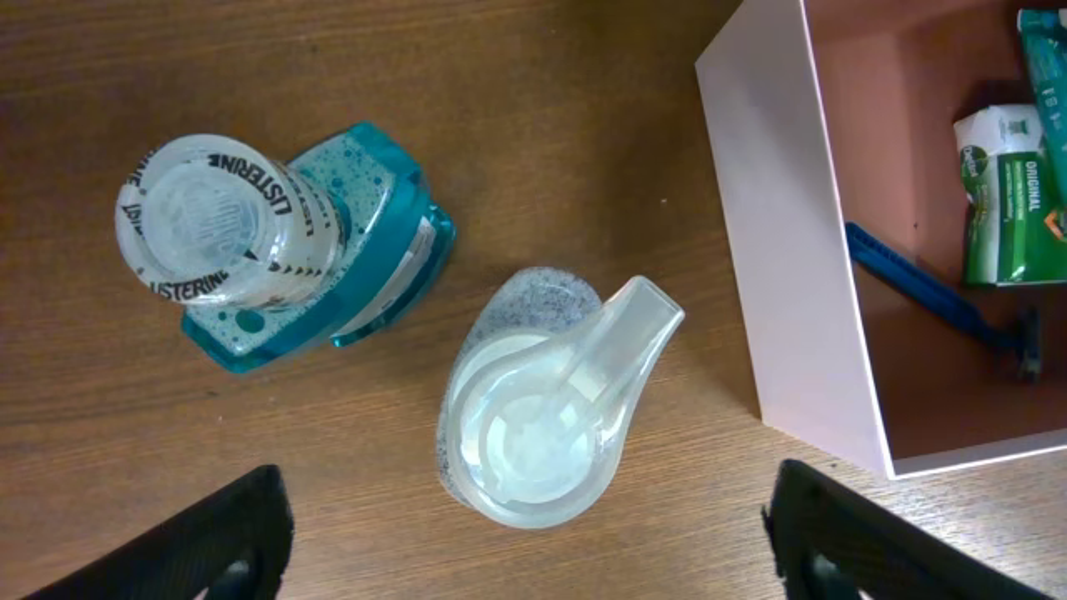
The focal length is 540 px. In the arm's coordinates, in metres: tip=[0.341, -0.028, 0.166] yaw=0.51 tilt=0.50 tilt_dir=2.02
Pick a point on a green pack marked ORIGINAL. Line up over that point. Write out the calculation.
Green pack marked ORIGINAL: pixel (1017, 247)
Going straight down, the gripper lands at: (528, 475)
Offset right in the image ≈ 0.233 m
Offset up in the image ≈ 0.067 m
Image right, in the arm's axes = (cos(yaw), sin(yaw)) = (cos(0.51), sin(0.51)) = (0.873, 0.488)
Image up, in the arm's axes = (-sin(yaw), cos(yaw)) = (-0.488, 0.873)
Move = offset right × image right + offset up × image up = 0.233 × (0.873, 0.488) + 0.067 × (-0.488, 0.873) = (0.171, 0.172) m
New position = tip + move = (0.341, -0.028) + (0.171, 0.172) = (0.512, 0.144) m
Length of the move = √(0.171² + 0.172²) = 0.243 m
Lined up before the move (within 0.02 m)? 0.243 ≥ 0.02, so no
